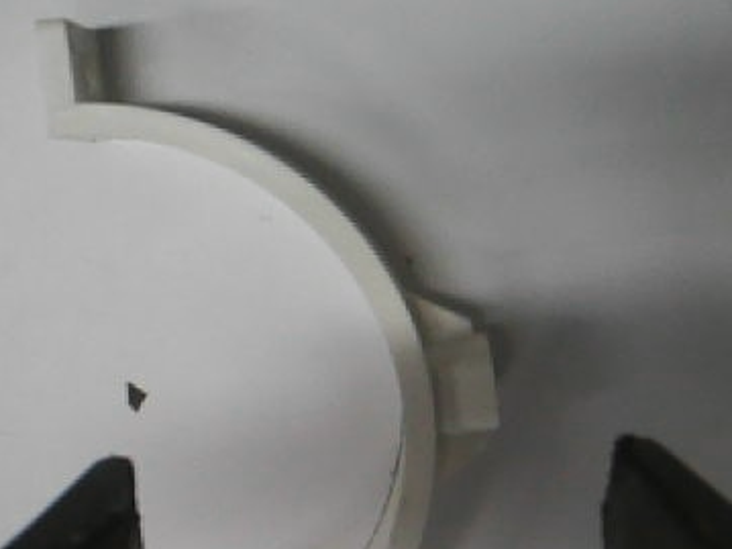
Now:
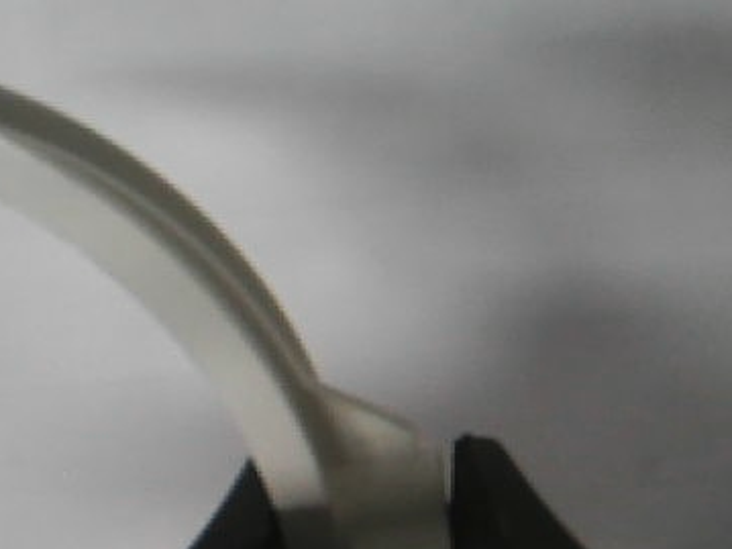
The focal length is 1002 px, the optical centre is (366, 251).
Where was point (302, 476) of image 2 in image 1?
moved
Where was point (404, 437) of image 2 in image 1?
moved
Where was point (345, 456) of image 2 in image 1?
moved
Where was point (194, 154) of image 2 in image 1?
out of view
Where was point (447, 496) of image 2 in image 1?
on the gripper
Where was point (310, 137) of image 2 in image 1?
out of view
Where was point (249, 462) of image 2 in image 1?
on the gripper
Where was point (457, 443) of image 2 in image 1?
on the gripper
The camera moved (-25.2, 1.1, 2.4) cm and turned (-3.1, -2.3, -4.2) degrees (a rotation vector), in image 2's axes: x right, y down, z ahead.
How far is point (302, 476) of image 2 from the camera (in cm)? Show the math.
In image 1: it moved, so can't triangulate
Depth ≈ 9.5 cm
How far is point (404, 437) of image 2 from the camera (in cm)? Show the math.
In image 1: it moved, so can't triangulate
Depth ≈ 10.0 cm
